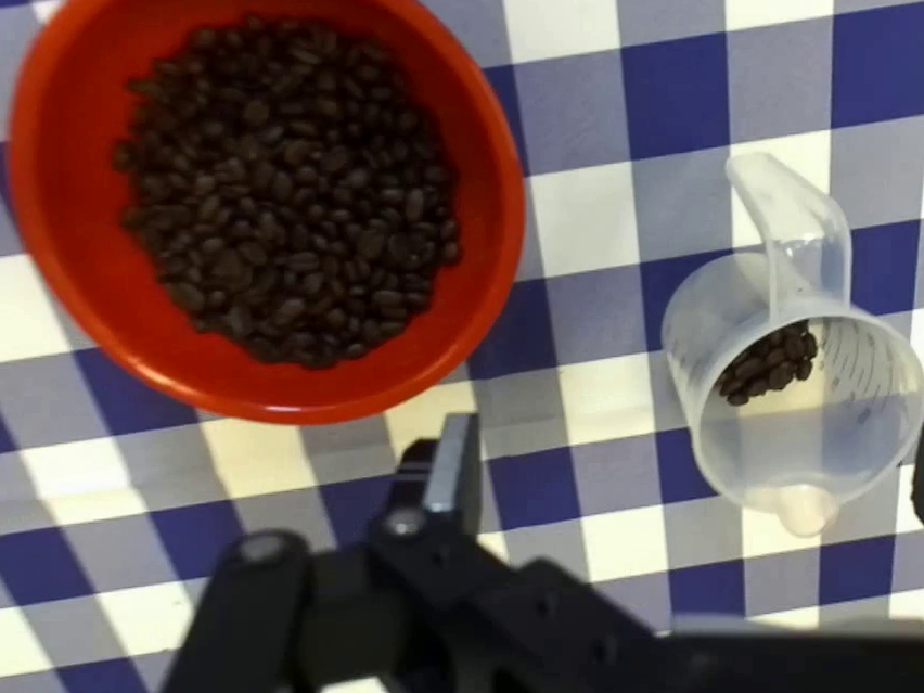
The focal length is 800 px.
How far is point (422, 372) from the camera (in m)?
0.302
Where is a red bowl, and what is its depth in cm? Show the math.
Location: (73, 184)
Endpoints: (10, 194), (523, 194)
Size in pixels = 523 - 10 = 513 px
Real size ≈ 16.8 cm
Distance = focal length * real size / size in pixels = 800 * 16.8 / 513 = 26.2 cm
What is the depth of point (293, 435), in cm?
37.4
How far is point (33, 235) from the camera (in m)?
0.266
